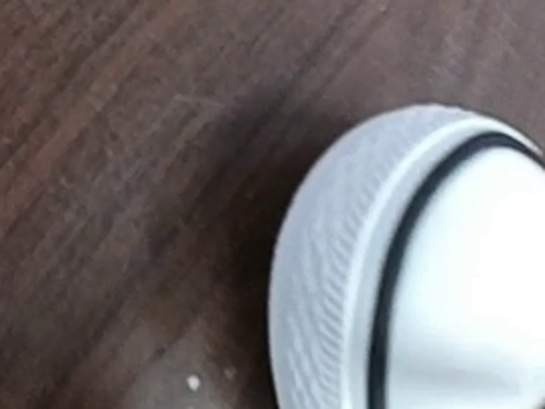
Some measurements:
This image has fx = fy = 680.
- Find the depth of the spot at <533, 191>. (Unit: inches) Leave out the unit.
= 4.7
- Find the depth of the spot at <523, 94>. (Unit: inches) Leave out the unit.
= 7.2
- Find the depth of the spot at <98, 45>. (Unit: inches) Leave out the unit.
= 5.1
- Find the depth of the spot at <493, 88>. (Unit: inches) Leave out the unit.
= 7.0
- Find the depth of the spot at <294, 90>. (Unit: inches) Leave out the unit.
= 5.8
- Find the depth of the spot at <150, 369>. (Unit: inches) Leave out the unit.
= 5.0
